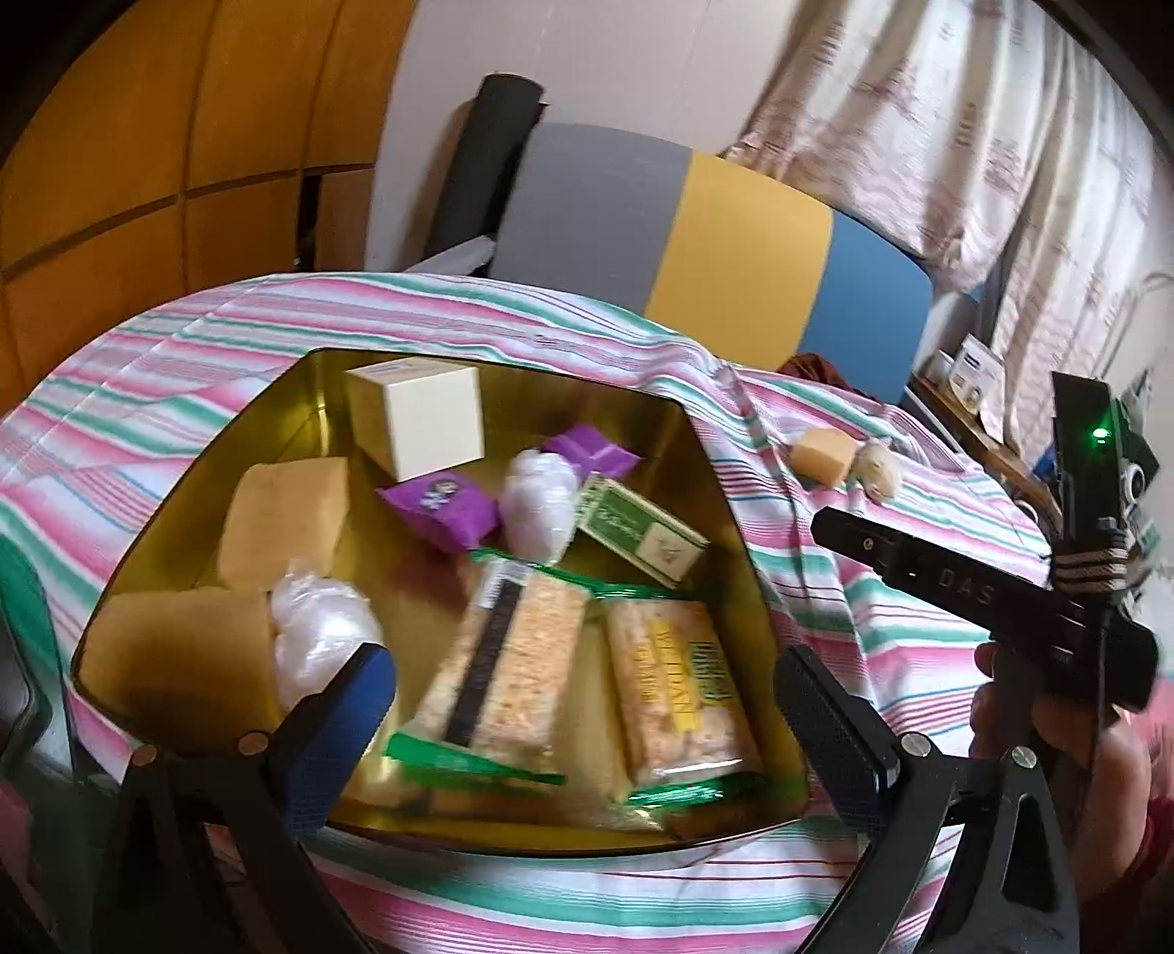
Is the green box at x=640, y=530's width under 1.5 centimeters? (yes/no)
no
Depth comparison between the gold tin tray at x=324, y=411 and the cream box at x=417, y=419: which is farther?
the gold tin tray
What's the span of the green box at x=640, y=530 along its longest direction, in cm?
roughly 7.1 centimeters
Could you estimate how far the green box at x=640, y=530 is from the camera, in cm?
roughly 23.0 centimeters
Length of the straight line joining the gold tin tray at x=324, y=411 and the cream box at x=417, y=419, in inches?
roughly 5.6 inches
